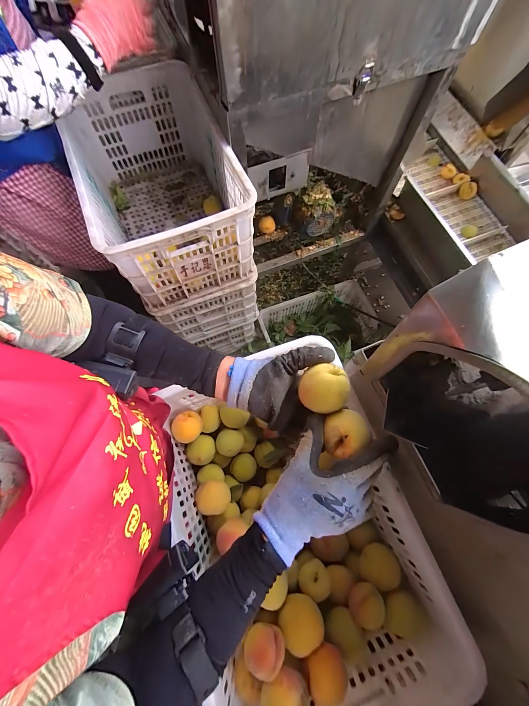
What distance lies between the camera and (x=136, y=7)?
1.566 ft

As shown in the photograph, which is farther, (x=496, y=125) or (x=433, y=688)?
(x=496, y=125)

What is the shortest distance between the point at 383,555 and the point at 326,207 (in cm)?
109.6

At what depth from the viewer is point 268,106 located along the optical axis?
23.34 inches

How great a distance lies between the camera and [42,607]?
169 mm

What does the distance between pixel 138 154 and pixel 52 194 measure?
33.2 centimetres

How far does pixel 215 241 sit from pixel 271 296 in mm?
998

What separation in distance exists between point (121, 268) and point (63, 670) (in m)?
0.616

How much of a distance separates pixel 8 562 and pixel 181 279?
0.658m

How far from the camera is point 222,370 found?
14.06 inches

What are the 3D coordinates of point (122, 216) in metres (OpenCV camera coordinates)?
(-0.452, -0.435, 0.883)

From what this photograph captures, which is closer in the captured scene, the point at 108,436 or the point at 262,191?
the point at 108,436

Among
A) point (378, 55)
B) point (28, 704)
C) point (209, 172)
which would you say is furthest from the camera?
point (209, 172)

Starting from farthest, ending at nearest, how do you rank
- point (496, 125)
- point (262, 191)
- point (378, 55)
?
point (496, 125) → point (262, 191) → point (378, 55)

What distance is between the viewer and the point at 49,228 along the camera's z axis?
715mm

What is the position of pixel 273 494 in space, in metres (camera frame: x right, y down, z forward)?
(0.010, 0.155, 0.304)

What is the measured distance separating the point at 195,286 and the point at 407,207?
36.63 inches

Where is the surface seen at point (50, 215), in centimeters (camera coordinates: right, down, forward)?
(-53.9, -34.5, 69.9)

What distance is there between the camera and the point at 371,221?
1173 mm

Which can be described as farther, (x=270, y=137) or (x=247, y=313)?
(x=247, y=313)

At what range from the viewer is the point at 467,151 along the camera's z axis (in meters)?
1.200

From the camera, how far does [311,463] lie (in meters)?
0.307

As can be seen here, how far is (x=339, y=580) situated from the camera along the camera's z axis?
1.646 feet
